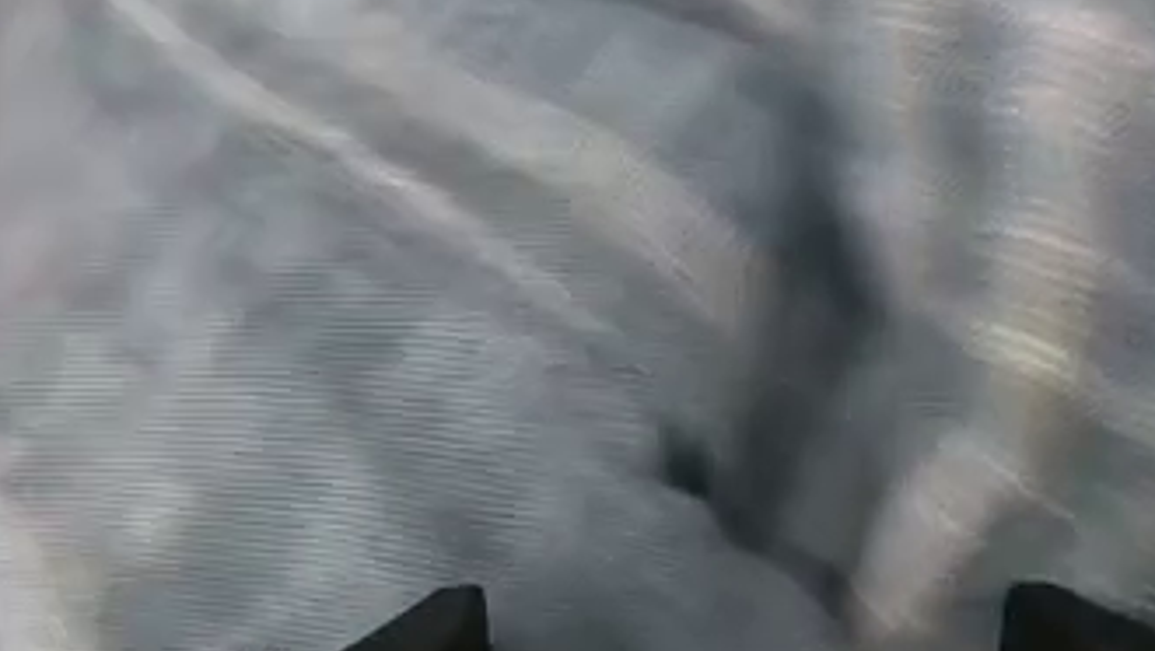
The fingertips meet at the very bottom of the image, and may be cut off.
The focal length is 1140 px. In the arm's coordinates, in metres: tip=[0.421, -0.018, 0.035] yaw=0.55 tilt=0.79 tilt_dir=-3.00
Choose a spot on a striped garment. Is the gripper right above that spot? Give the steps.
Striped garment: pixel (729, 260)
Where the gripper would land: (741, 643)
Offset right in the picture: about -0.002 m
Offset up in the picture: about 0.037 m
Picture right, in the arm's axes = (cos(yaw), sin(yaw)) = (cos(0.55), sin(0.55)) = (0.853, 0.523)
Picture up, in the arm's axes = (-sin(yaw), cos(yaw)) = (-0.523, 0.853)
Move = offset right * picture right + offset up * picture up = -0.002 * (0.853, 0.523) + 0.037 * (-0.523, 0.853) = (-0.021, 0.031) m
New position = tip + move = (0.421, -0.018) + (-0.021, 0.031) = (0.400, 0.013) m
Length of the move = sqrt((-0.021)^2 + 0.031^2) = 0.037 m
Lined up (within 0.02 m)? 0.037 >= 0.02, so no
